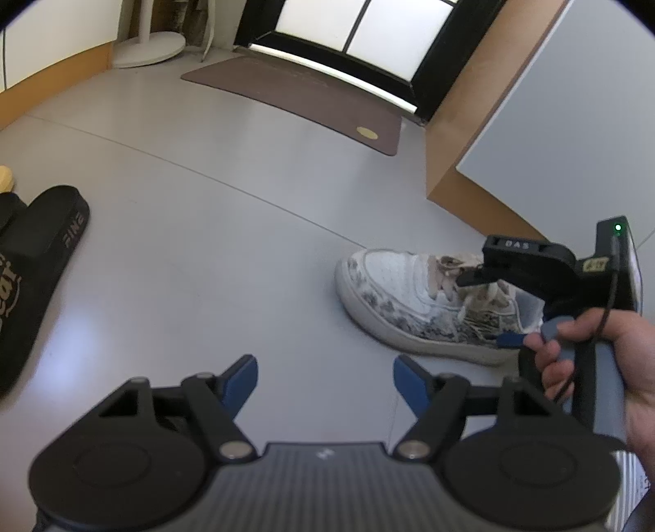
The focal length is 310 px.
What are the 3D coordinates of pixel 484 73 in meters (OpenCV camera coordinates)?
(0.353, -0.476, 0.489)

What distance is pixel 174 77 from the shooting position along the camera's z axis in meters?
0.56

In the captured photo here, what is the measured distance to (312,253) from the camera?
373 mm

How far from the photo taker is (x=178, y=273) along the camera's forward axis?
0.29 m

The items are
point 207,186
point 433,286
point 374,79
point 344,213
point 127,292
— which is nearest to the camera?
point 127,292

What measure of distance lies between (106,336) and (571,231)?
800 mm

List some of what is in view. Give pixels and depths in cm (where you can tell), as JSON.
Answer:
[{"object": "black slide sandal", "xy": [37, 262]}, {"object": "dark-framed glass door", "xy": [360, 32]}, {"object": "brown doormat", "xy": [298, 98], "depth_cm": 66.6}]

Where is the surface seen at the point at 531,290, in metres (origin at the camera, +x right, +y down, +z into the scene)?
(0.185, 0.004, 0.231)

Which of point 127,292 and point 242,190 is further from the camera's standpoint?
point 242,190

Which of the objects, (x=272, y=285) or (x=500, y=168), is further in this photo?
(x=500, y=168)

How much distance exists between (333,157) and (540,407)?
1.788 ft

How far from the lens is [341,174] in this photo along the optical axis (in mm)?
510

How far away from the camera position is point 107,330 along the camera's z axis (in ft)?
0.74

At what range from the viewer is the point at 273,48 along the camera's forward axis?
2.604ft

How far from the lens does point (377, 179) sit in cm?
54.5

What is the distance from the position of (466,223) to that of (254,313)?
48.9cm

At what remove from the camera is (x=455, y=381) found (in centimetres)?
9.3

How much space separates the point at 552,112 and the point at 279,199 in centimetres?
49.1
